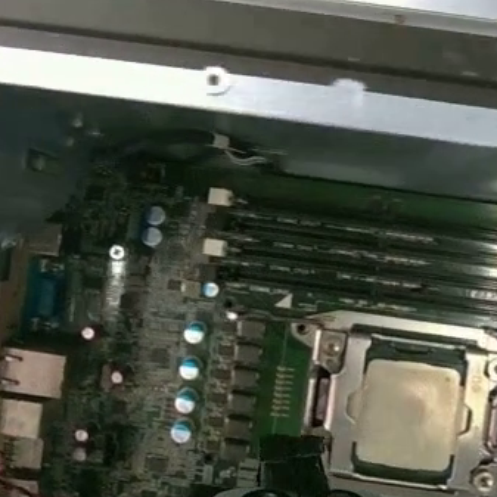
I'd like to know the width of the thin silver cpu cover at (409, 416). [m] approx. 0.05 meters
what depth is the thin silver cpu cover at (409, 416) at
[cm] approx. 24 centimeters
